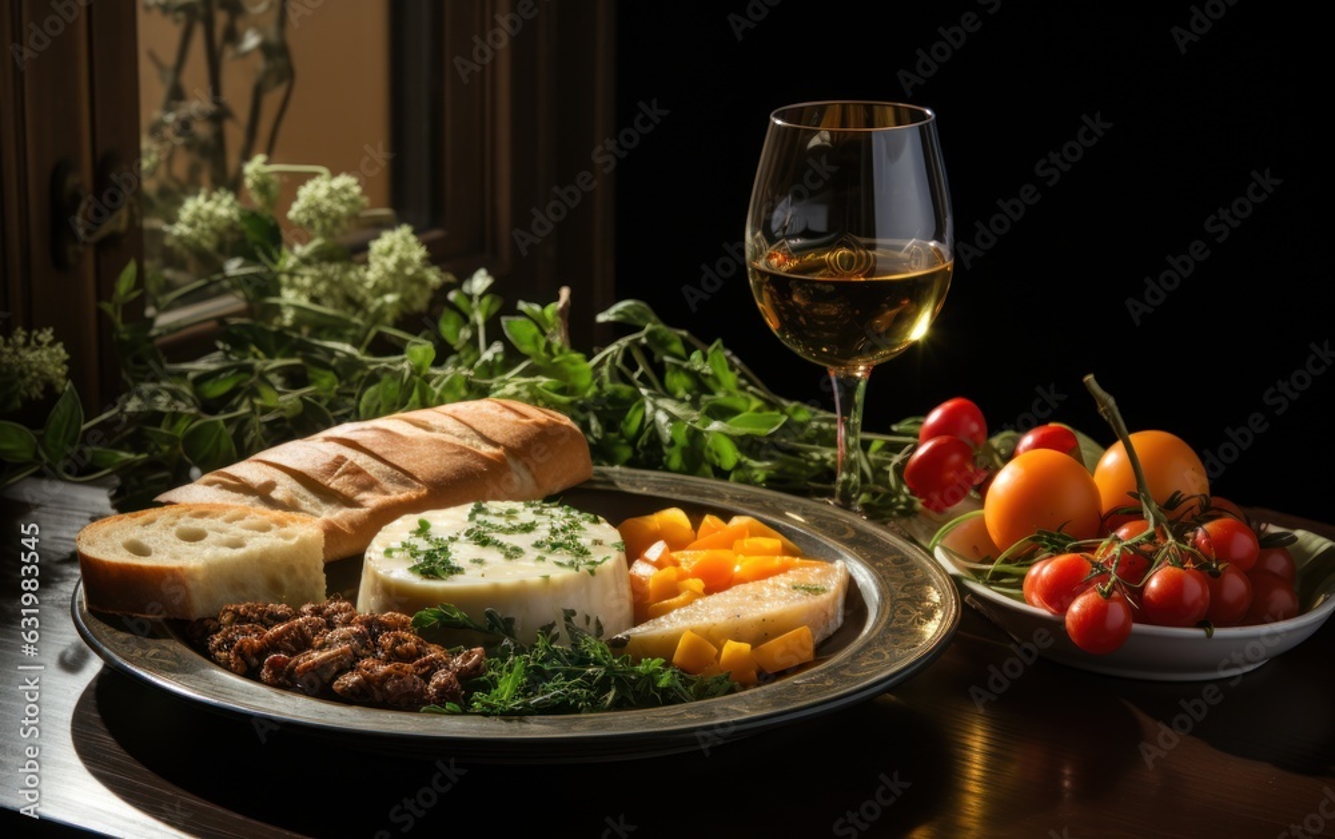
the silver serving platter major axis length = 304 mm
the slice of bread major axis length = 96 mm
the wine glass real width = 85 mm
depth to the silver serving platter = 770 mm
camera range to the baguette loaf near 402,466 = 951 mm
